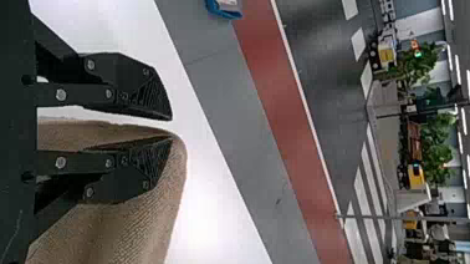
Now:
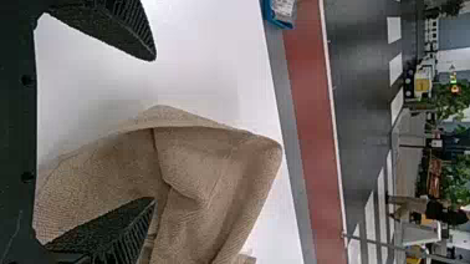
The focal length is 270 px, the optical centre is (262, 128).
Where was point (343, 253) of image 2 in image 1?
[341, 234]
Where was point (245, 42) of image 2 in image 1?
[124, 15]
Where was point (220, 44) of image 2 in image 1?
[78, 18]
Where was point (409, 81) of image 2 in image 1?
[374, 54]
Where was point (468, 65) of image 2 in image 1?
[425, 29]
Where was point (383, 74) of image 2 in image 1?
[347, 51]
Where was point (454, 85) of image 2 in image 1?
[416, 49]
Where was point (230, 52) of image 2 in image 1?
[100, 29]
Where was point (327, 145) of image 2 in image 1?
[303, 130]
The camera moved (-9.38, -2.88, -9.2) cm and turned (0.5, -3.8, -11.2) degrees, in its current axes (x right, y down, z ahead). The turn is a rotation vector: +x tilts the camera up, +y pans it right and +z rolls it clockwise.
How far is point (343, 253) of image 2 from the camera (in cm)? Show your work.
Match in image 1: (341, 234)
Lens distortion: small
With the camera's turn undone = (341, 234) rotated by (-0.5, 3.8, 11.2) degrees = (338, 254)
Shift in x = 338 − 343 = -5 px, too small to triangulate
Depth by eye ≈ 348.0 cm
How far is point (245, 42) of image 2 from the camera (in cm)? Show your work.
Match in image 1: (124, 15)
Lens distortion: small
With the camera's turn undone = (124, 15) rotated by (-0.5, 3.8, 11.2) degrees = (169, -1)
Shift in x = 169 − 245 = -76 px
Pixels from centre = 169 − 262 = -93 px
Depth = (focal length × move right − pixels from centre × move ahead) ÷ shift = (270 × (-9.38) − (-93) × (-9.2)) ÷ (-76) = (-2532.6 − 855.6) ÷ (-76) = -3388.2 ÷ (-76) = 44.6 cm
